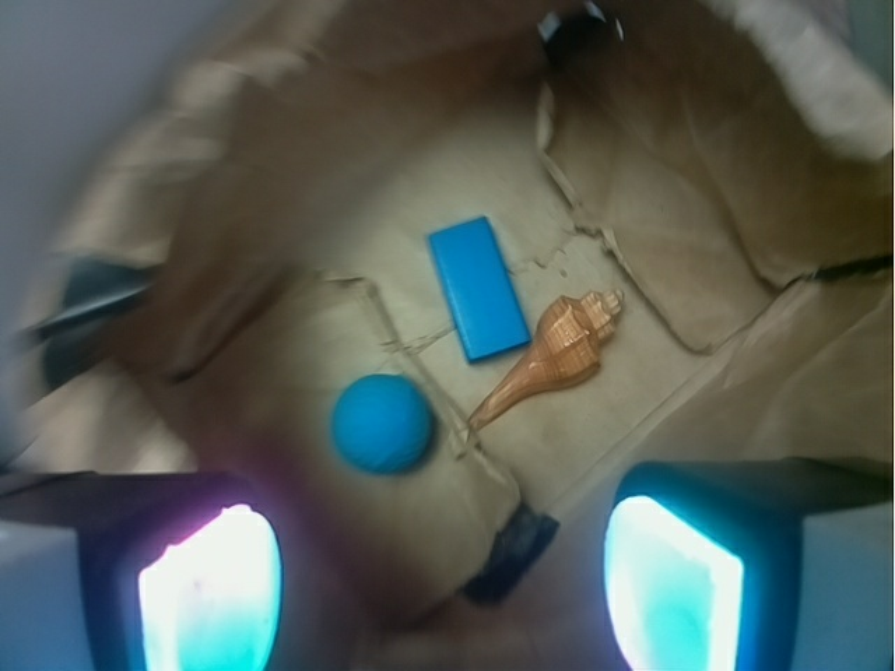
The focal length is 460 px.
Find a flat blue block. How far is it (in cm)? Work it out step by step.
Pixel: (478, 290)
Edges: (455, 225), (501, 353)
Apparent size = √((501 - 455)² + (353 - 225)²) = 136 px
True size ≈ 6.2 cm
Depth = focal length × true size / apparent size = 460 × 6.2 / 136 = 21.0 cm
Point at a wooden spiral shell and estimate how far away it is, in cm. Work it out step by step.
Pixel: (553, 354)
Edges: (528, 348), (579, 383)
Apparent size = √((579 - 528)² + (383 - 348)²) = 62 px
True size ≈ 2.6 cm
Depth = focal length × true size / apparent size = 460 × 2.6 / 62 = 19.3 cm
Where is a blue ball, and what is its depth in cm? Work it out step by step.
Pixel: (381, 424)
Edges: (332, 424), (435, 424)
Apparent size = 435 - 332 = 103 px
True size ≈ 4.5 cm
Depth = focal length × true size / apparent size = 460 × 4.5 / 103 = 20.1 cm
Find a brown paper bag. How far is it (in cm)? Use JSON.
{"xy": [281, 168], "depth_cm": 19.4}
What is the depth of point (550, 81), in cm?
22.1
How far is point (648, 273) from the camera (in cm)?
20.7
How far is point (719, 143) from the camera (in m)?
0.174
